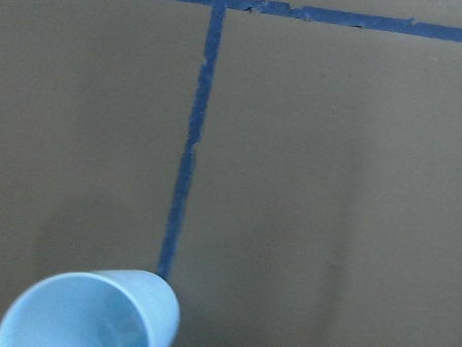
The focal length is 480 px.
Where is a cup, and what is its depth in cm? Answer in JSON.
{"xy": [80, 325], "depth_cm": 28.6}
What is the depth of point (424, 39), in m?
0.329
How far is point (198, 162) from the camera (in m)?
0.320
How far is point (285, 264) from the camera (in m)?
0.310
